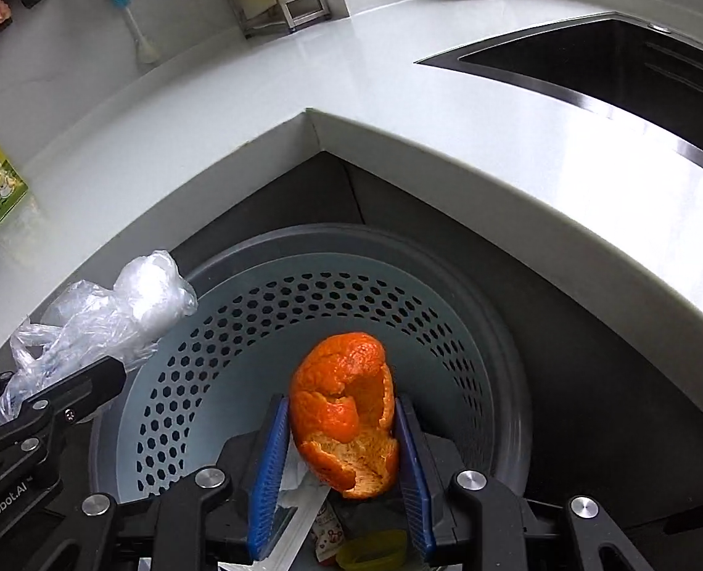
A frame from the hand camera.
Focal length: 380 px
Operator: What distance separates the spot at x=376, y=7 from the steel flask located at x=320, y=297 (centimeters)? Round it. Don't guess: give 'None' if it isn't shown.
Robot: None
